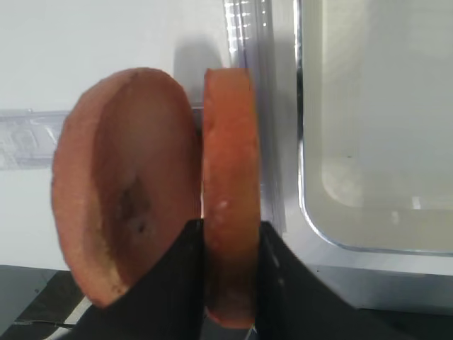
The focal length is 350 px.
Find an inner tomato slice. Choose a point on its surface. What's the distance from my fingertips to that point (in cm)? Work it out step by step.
Where the fingertips would meet: pixel (230, 234), depth ~ 12.1 cm
Inner tomato slice: pixel (230, 205), depth ~ 9.4 cm
Ahead = object depth - fingertip depth = 9.4 - 12.1 = -2.7 cm
Right of the fingertips ~ 0.0 cm
Down from the fingertips ~ -1.4 cm
Distance = sqrt(ahead**2 + right**2 + down**2) = sqrt((-2.7)**2 + 0.0**2 + (-1.4)**2) = 3.0 cm
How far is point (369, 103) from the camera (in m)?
0.165
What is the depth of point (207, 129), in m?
0.100
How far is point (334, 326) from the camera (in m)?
0.061
